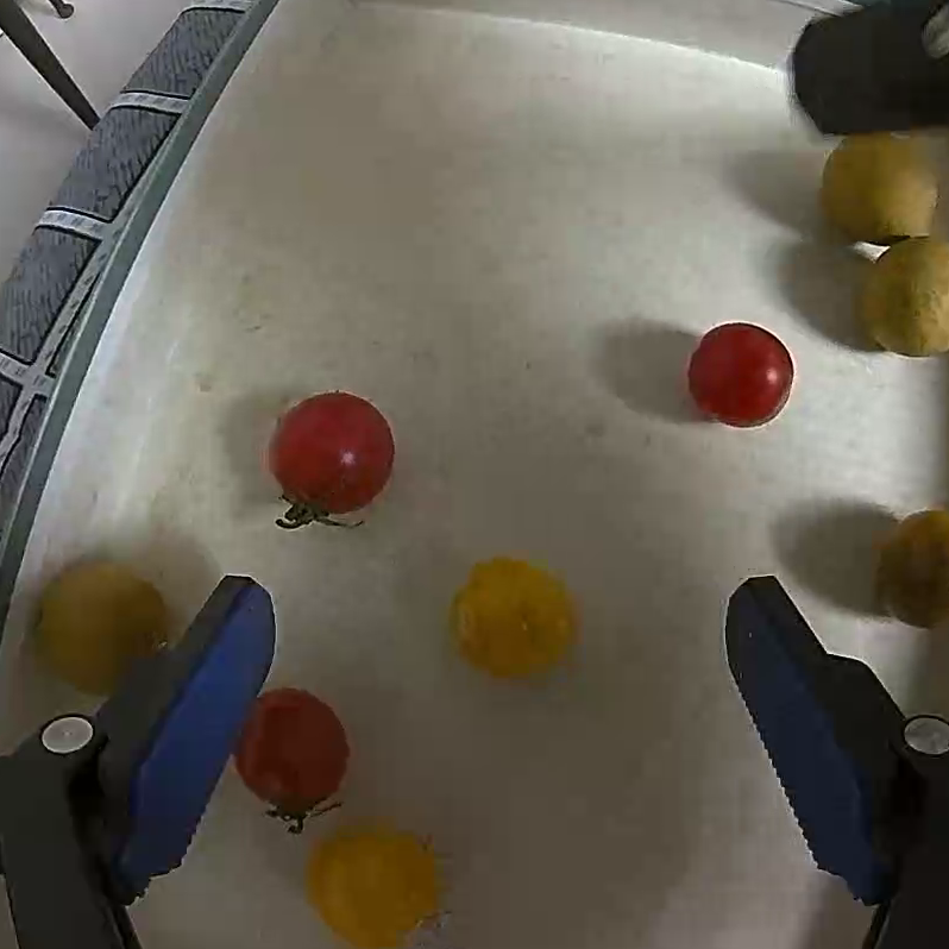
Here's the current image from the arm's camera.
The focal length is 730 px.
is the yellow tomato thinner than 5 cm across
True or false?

True.

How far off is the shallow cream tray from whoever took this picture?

Around 17.1 cm.

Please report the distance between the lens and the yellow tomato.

Around 11.9 cm.

